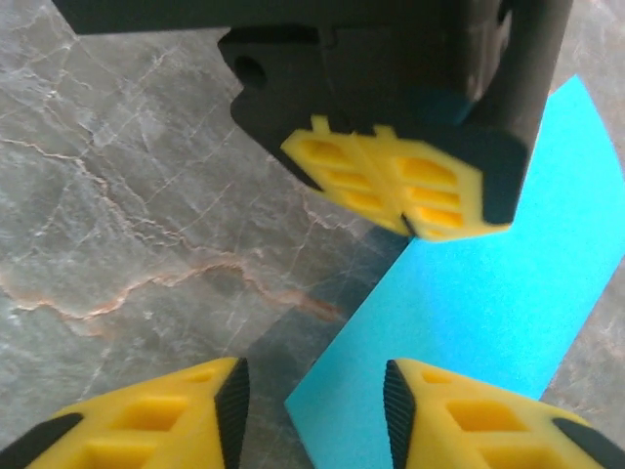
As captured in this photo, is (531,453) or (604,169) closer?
(531,453)

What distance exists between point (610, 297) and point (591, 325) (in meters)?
0.022

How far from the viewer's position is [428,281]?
145mm

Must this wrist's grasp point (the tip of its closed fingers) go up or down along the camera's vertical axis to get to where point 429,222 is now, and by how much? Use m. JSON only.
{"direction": "up", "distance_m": 0.037}

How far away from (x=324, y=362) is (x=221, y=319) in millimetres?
36

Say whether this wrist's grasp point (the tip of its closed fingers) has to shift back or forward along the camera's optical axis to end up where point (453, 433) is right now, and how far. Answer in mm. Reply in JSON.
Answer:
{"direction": "back", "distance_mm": 33}

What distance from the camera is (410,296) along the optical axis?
14.1cm

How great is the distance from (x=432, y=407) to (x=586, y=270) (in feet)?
0.508

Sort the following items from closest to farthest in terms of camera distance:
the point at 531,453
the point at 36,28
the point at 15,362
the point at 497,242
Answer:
the point at 531,453 < the point at 15,362 < the point at 36,28 < the point at 497,242

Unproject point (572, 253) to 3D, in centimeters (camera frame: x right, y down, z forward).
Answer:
(12.0, 1.0, 17.7)

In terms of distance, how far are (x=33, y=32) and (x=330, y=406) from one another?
15.0cm

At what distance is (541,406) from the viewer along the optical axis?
2.66 inches

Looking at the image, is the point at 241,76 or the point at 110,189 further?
the point at 110,189

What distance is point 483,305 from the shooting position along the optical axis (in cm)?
15.1

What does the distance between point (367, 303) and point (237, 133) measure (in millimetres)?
75

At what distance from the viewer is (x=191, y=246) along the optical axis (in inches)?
4.68

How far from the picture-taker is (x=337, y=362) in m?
0.126

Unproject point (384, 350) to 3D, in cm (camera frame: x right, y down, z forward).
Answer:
(2.4, 4.1, 13.3)

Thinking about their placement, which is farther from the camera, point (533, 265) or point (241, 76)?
point (533, 265)

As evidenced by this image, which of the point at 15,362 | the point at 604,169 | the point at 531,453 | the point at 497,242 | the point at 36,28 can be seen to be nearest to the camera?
the point at 531,453

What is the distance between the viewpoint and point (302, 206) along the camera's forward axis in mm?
136

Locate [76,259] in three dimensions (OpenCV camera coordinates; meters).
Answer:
(-0.068, 0.008, 0.107)

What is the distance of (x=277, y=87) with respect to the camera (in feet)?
0.200

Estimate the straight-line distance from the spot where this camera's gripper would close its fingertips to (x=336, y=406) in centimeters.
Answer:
3.7

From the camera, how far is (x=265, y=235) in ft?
0.421

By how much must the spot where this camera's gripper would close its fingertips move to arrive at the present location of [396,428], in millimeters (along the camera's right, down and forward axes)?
(17, 7, -12)

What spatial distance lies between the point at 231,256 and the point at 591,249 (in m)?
0.171
